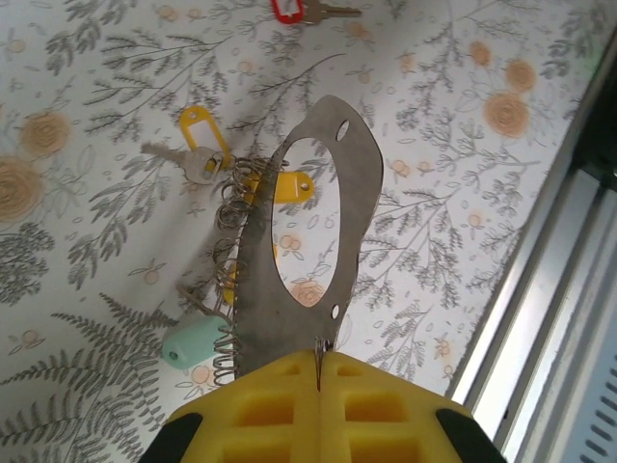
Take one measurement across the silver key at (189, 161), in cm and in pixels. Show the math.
Actual span ≈ 5.2 cm
Endpoints: (142, 145), (218, 171)
Span in the image = sqrt((218 - 142)^2 + (171 - 145)^2) = 80 px
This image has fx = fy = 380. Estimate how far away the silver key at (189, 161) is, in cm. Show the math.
Distance = focal length * actual span / span in the image = 380 * 5.2 / 80 = 24.7 cm
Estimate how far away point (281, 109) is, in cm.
26.9
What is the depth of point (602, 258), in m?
0.290
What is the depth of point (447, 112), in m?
0.292
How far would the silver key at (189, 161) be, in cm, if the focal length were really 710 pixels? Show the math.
Distance = focal length * actual span / span in the image = 710 * 5.2 / 80 = 46.1 cm
